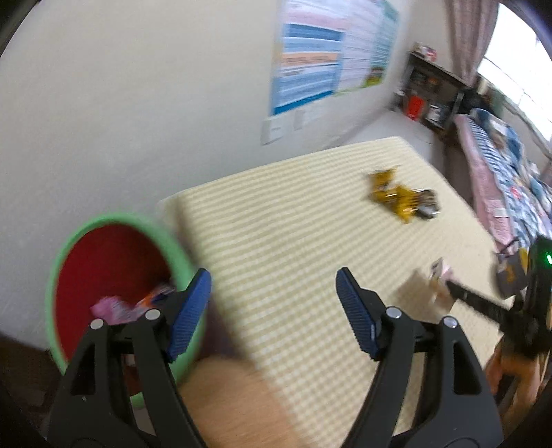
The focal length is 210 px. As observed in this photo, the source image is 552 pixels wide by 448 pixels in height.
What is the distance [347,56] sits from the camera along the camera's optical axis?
65.1 cm

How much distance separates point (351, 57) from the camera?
675 mm

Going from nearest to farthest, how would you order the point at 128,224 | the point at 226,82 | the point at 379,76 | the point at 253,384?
the point at 253,384 → the point at 128,224 → the point at 226,82 → the point at 379,76

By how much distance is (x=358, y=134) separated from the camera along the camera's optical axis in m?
1.32

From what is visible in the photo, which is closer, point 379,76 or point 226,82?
point 226,82

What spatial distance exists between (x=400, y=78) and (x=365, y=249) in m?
2.25

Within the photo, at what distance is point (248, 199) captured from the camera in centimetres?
30.3

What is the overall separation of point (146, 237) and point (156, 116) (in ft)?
0.77

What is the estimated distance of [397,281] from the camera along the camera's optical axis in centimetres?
24.4

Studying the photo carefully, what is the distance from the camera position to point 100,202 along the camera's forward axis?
31.1 centimetres

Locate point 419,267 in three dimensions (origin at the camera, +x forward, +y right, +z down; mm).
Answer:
(257, 217, 76)

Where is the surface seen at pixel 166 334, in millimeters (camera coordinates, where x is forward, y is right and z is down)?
(63, -40, 44)

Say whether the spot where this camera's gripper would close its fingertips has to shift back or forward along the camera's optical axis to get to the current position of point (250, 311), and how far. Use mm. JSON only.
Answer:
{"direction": "forward", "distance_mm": 80}

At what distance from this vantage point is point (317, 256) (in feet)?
0.85

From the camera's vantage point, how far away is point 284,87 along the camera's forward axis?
531 millimetres

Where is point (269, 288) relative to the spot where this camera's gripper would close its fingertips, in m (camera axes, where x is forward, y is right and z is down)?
(0.099, -0.005, 0.045)

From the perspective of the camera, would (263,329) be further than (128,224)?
No

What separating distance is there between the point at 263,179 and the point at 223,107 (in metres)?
0.24

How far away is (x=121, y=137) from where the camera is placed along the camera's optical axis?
0.28 m

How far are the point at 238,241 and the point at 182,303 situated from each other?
0.18 meters

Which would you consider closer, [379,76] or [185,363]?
[185,363]

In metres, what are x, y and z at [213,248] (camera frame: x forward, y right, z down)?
(0.252, -0.074, 0.039)

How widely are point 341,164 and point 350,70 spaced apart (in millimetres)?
706

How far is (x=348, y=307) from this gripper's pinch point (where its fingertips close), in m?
0.05

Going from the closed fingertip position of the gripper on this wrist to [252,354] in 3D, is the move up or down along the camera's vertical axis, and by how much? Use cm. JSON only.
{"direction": "down", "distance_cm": 10.4}

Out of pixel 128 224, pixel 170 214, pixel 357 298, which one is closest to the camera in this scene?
pixel 357 298

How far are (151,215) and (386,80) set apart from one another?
1.75 metres
